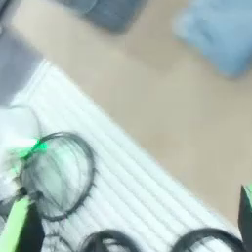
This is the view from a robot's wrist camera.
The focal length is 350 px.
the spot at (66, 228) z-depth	0.879 m
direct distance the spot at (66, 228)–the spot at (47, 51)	0.442 m
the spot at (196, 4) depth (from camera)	0.588 m
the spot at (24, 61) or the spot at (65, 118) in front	the spot at (65, 118)
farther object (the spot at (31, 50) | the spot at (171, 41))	the spot at (31, 50)
